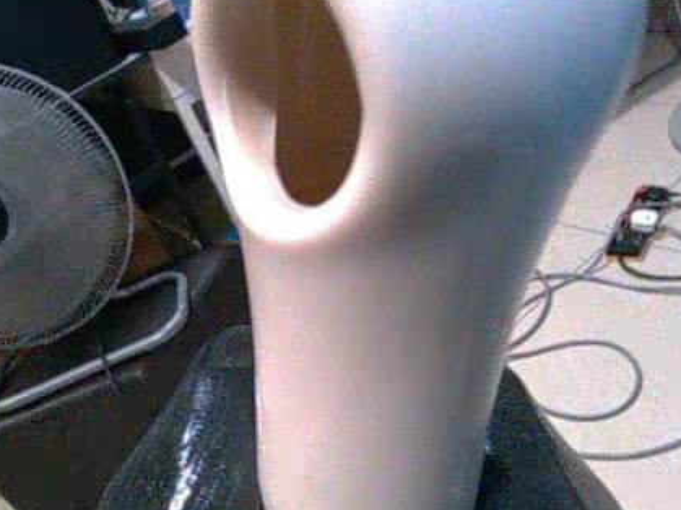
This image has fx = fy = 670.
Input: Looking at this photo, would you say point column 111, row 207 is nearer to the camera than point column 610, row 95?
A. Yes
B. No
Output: B
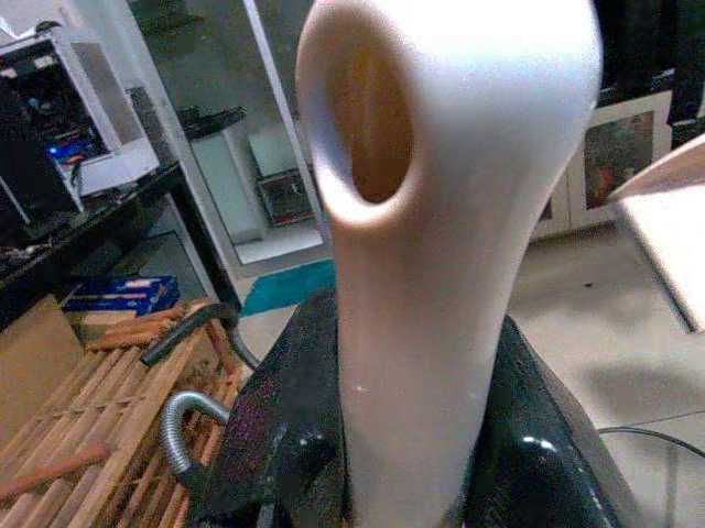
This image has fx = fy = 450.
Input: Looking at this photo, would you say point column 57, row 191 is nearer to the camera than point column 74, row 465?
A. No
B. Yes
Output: A
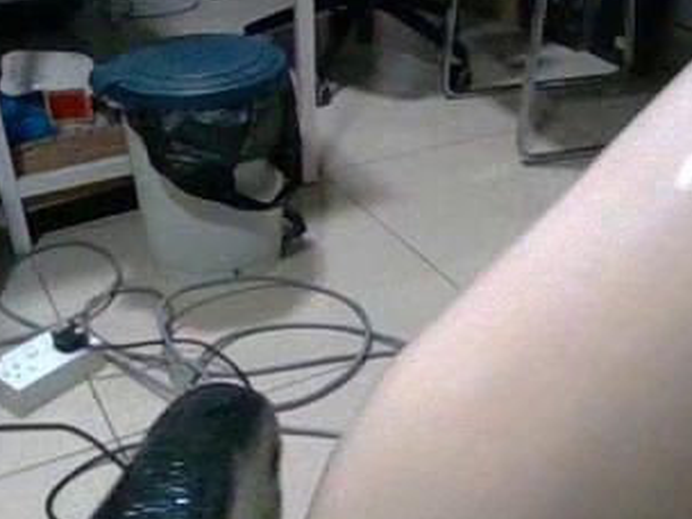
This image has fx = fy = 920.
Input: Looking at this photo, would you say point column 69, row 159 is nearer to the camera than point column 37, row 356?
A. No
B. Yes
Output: A
